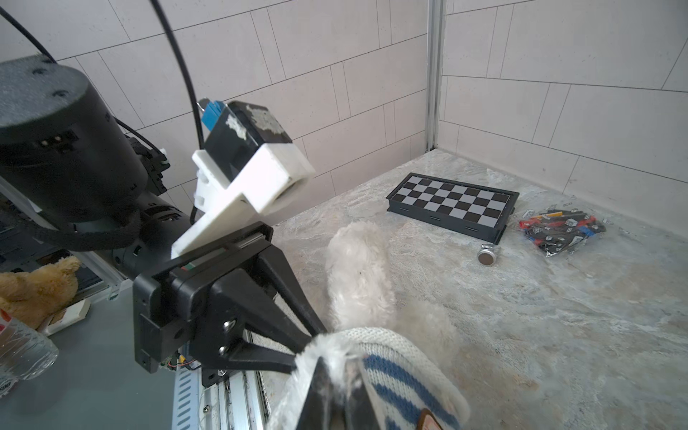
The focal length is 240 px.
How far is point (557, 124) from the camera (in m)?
0.522
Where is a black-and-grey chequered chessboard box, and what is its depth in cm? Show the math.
Pixel: (471, 209)
Edges: (398, 184), (507, 218)
Apparent span = √((507 - 398)² + (218 - 184)²) = 114 px
Physical span ≈ 24.3 cm
Distance from the camera = focal length × physical span / apparent span = 240 × 24.3 / 114 = 51.2 cm
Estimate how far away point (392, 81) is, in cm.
71.1
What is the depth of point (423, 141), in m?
0.856
